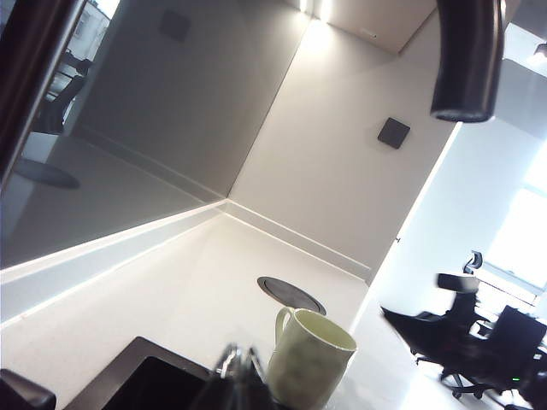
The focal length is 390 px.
[request] Next, the distance between the surface at 511,315 and the surface at 194,226.
A. 176cm
B. 75cm
C. 115cm
[reply] B
[request] Can you tell how much farther the camera is from the surface at 319,168 than from the surface at 511,315?
A. 162cm
B. 81cm
[reply] B
[request] How far is the surface at 514,112 from where the picture was taken?
A. 124cm
B. 199cm
C. 321cm
D. 518cm
[reply] C
